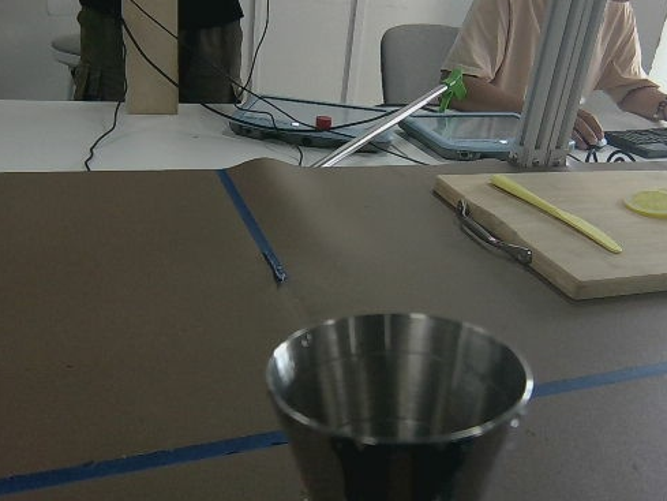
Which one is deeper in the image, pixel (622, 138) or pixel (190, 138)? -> pixel (622, 138)
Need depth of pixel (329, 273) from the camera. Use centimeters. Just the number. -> 48.7
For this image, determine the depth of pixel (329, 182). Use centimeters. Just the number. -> 67.0
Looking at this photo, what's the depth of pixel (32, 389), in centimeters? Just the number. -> 33.9
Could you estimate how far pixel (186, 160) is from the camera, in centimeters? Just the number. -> 99.3
